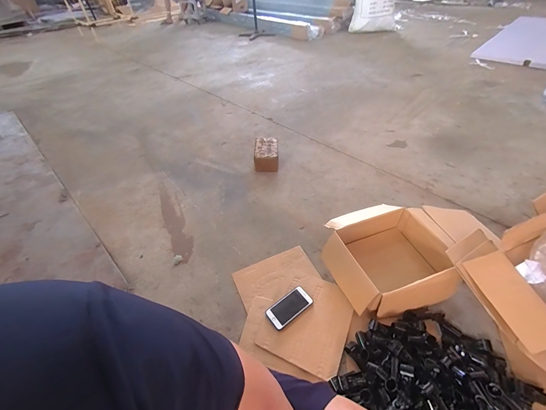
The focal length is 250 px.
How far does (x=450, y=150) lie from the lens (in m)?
1.508

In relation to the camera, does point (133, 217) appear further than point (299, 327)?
Yes

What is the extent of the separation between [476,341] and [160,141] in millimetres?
1820

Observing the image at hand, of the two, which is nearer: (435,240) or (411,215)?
(435,240)

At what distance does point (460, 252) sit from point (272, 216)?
71.8 centimetres

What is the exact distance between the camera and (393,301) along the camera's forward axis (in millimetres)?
794

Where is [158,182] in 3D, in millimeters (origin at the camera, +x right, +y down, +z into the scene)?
(-631, -121, 1395)

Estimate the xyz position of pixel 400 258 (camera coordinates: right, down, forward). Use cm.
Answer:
(48.8, 20.3, 97.2)

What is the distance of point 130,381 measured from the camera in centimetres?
15.1

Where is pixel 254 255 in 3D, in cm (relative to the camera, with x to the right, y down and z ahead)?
(-7.7, 20.3, 103.3)

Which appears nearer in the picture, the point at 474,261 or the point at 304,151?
the point at 474,261

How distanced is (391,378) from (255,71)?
262.0cm

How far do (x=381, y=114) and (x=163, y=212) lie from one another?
5.255ft

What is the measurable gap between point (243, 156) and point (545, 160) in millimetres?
1739

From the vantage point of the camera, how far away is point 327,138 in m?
1.622

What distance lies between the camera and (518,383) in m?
0.678

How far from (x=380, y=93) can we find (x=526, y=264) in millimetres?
1754

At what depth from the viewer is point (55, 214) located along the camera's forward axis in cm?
136.2

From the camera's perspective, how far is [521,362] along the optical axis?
0.722m

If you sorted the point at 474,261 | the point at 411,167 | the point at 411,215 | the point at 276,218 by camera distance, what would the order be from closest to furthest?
1. the point at 474,261
2. the point at 411,215
3. the point at 276,218
4. the point at 411,167

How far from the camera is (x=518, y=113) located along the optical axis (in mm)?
1828

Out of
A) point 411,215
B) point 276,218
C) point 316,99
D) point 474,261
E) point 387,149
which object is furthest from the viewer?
point 316,99

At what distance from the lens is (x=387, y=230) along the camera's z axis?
1.041m
